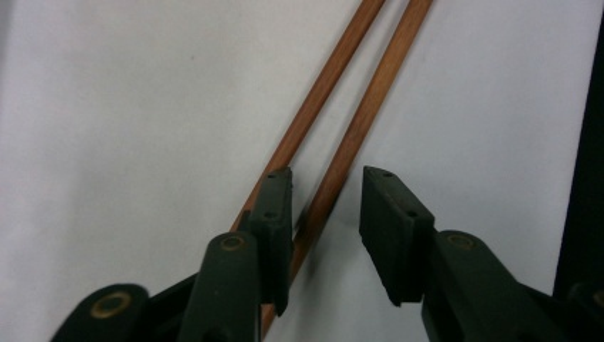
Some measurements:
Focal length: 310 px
### distance from camera to the spot at pixel (475, 234)?
(A) 8.0 inches (B) 4.3 inches
B

### How far does the spot at pixel (315, 117) sit from the spot at pixel (463, 158)?
(A) 2.2 inches (B) 3.9 inches
A

### What's the camera depth reading for the spot at pixel (315, 117)?
(A) 4.4 inches (B) 2.1 inches
A

### Tell me how far into the scene the spot at pixel (463, 158) sits, measured from the camera.
(A) 1.4 inches (B) 4.4 inches (C) 3.0 inches (D) 2.0 inches
B

### Say which is more distant from the camera: the spot at pixel (402, 250) or the spot at pixel (540, 106).
(A) the spot at pixel (402, 250) (B) the spot at pixel (540, 106)
B

### Has the spot at pixel (326, 171) got more than 9 inches of space between it and the camera?
(A) Yes (B) No
B

### How far off is the spot at pixel (326, 171) from the spot at pixel (402, 250)?
(A) 1.9 inches (B) 2.8 inches
A

### What's the depth of the spot at pixel (245, 140) in this frame?
(A) 4.5 inches (B) 2.3 inches
A

